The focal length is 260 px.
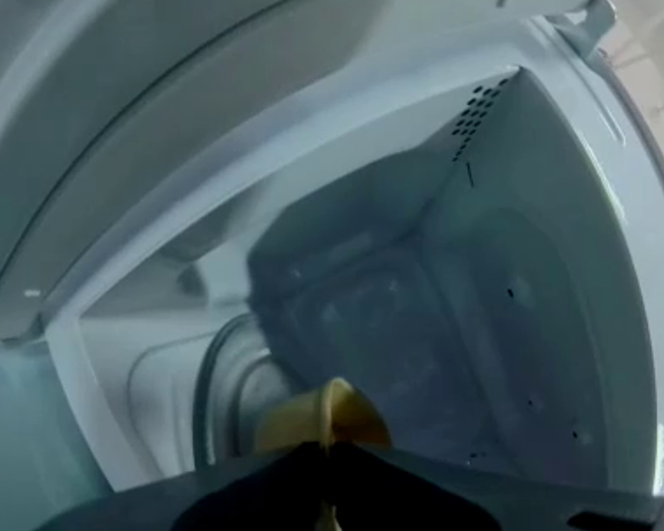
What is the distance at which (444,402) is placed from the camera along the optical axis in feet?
0.879

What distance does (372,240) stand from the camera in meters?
0.266

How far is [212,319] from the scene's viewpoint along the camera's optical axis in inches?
6.15

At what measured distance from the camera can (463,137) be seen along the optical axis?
0.101m

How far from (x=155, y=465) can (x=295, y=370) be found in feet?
0.571

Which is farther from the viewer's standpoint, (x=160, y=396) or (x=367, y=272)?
(x=367, y=272)

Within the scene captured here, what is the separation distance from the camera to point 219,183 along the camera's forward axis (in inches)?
2.71

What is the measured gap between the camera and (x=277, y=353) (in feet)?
0.742

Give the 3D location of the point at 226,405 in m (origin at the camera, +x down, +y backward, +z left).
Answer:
(0.077, -0.128, 0.059)

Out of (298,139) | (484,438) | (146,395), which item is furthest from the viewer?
(484,438)

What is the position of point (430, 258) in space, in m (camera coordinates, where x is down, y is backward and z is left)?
(-0.009, -0.274, -0.103)

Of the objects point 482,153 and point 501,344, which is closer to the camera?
point 482,153

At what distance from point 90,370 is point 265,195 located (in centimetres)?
9.5

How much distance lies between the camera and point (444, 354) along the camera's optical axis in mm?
272

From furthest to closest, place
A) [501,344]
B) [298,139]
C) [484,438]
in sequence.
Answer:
[484,438] → [501,344] → [298,139]

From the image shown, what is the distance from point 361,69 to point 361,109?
1.0 centimetres

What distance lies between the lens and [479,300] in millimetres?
221

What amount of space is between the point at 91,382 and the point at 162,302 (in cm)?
5.0

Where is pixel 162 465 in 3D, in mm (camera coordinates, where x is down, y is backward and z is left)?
(78, -76, 69)

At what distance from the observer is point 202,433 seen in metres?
0.099

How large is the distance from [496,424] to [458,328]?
0.424 feet

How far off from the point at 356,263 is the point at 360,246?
0.028 m

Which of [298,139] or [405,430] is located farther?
[405,430]
